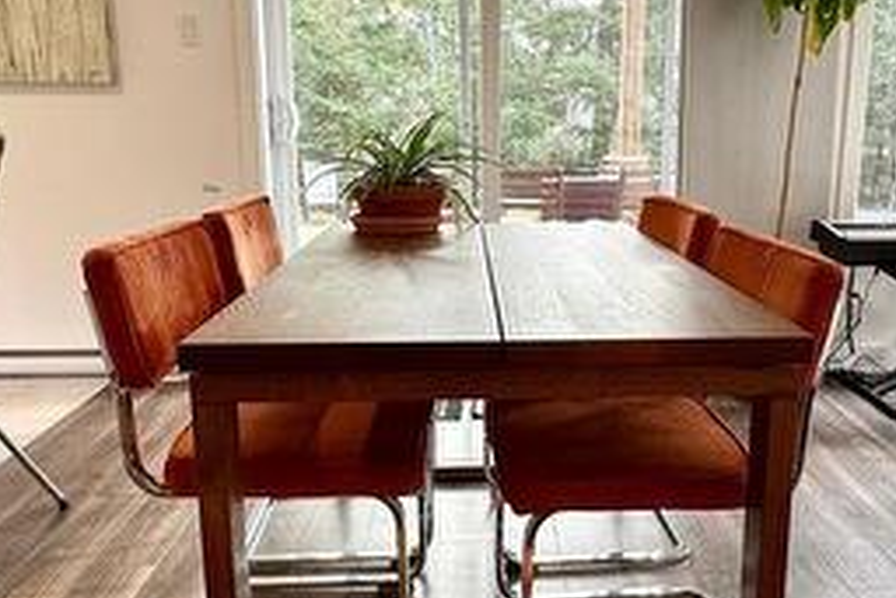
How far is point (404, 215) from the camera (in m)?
2.06
